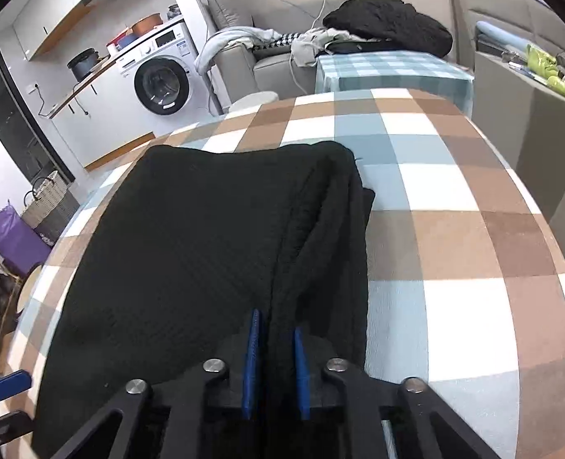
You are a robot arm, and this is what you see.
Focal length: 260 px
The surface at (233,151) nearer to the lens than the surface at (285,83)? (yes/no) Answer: Yes
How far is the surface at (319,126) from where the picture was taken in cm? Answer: 33.8 cm
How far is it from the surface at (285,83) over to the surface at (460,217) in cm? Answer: 150.5 cm
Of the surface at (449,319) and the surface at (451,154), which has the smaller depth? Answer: The surface at (449,319)
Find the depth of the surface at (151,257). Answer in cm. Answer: 17.6 cm
